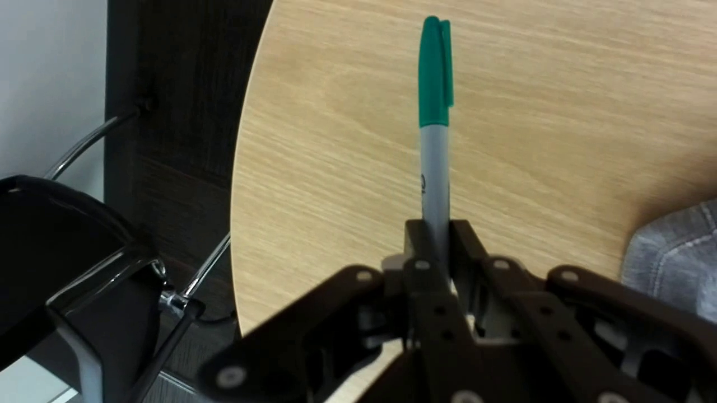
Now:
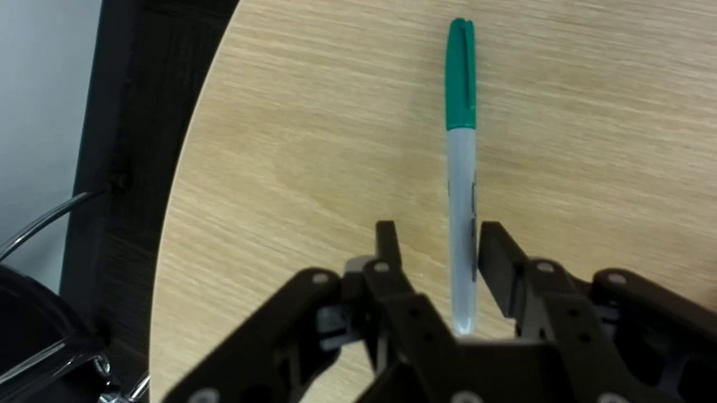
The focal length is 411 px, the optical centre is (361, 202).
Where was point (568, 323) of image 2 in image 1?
on the gripper
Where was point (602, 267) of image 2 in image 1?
[575, 169]
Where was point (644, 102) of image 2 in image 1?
[616, 42]
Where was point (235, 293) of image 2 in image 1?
[296, 195]
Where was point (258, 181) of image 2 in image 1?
[312, 107]
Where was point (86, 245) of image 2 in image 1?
[122, 166]
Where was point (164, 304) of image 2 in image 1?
[241, 204]
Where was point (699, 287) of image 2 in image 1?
[643, 183]
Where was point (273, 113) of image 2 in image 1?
[322, 51]
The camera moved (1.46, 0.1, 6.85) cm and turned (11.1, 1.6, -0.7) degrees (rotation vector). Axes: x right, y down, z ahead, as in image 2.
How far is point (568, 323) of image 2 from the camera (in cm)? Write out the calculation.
Same point in image 1: it moves with the camera, so can't triangulate
Depth ≈ 9.3 cm
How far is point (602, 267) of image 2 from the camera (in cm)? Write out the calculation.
Same point in image 1: (575, 169)
Lens distortion: small
Without the rotation = (575, 169) rotated by (-11.1, -1.6, 0.7) degrees = (561, 251)
Parallax in x = 561 - 602 = -41 px
Pixels from centre = 561 - 361 = 200 px
Depth = (focal length * move right - pixels from centre * move ahead) / parallax = (411 * 1.46 - 200 * 6.85) / (-41) = (600.06 - 1370) / (-41) = -769.94 / (-41) = 18.8 cm
